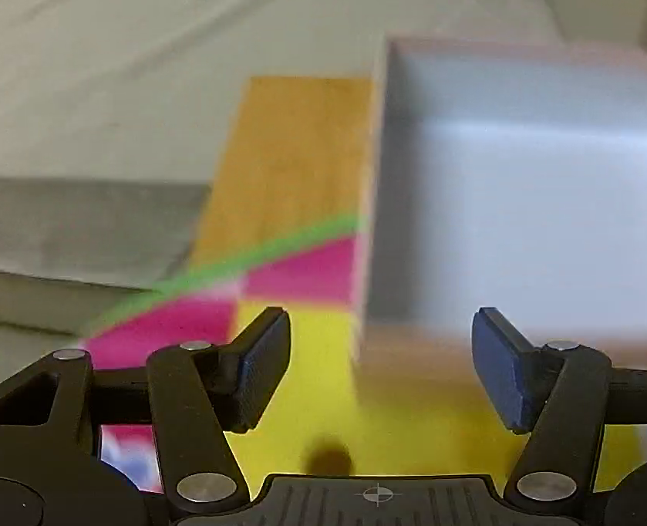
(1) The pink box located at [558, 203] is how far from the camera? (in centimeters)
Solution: 28.7 cm
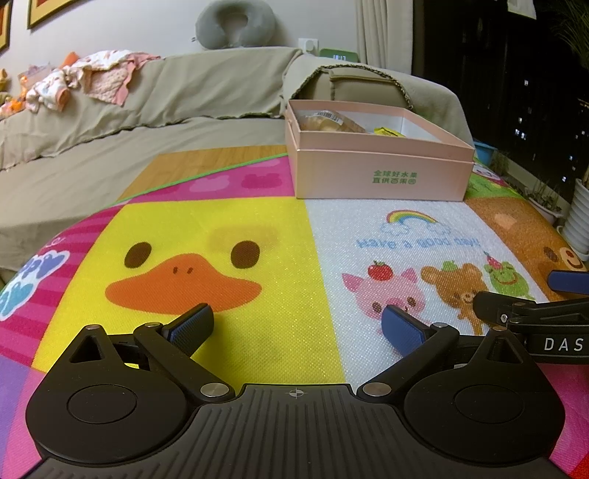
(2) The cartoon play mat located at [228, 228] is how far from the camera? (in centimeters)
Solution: 22.2 cm
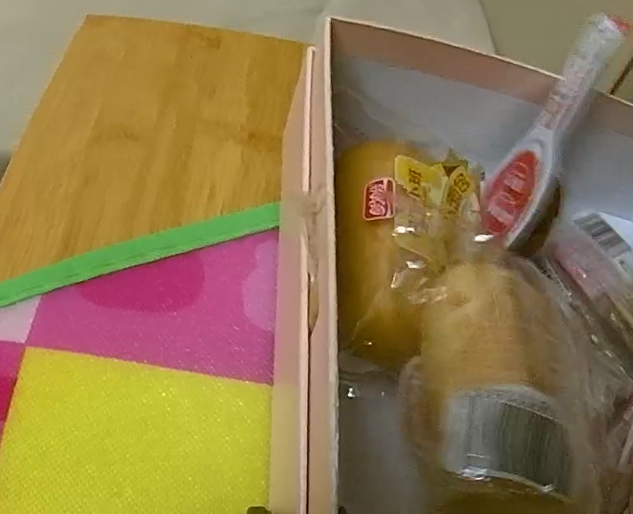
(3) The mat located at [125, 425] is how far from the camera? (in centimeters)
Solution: 17.1 cm
